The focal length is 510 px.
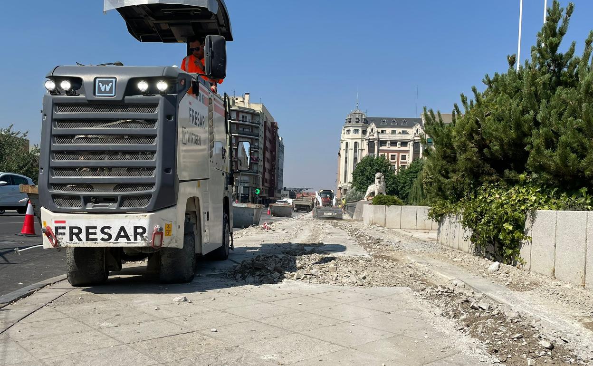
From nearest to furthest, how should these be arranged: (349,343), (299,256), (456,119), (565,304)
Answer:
(349,343) → (565,304) → (299,256) → (456,119)

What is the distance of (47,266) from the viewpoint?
31.2 feet

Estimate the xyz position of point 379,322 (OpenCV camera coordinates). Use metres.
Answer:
(0.90, 1.51, 5.55)

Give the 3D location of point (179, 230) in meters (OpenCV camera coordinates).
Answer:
(-1.54, 0.63, 6.79)

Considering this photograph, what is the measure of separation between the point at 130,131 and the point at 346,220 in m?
30.2

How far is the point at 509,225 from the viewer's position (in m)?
9.29

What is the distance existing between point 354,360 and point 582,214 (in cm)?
468

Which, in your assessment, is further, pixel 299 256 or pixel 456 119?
pixel 456 119

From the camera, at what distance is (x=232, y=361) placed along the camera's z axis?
13.4 feet

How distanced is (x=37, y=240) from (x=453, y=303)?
10.8 m

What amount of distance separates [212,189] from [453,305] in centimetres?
428

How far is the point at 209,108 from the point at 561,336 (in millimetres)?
5825

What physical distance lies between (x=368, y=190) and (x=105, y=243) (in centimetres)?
3511

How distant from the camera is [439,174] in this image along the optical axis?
13602mm

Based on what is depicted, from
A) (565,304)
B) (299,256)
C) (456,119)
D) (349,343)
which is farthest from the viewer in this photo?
(456,119)

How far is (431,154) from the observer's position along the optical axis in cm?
1419

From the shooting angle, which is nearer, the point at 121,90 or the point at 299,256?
the point at 121,90

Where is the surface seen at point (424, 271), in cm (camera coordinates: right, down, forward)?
(232, 161, 935)

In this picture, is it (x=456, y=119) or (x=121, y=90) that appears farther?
(x=456, y=119)

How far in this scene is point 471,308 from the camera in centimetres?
605

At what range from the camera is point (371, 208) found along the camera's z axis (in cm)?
2602

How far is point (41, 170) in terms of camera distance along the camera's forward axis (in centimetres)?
658

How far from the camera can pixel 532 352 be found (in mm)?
4418
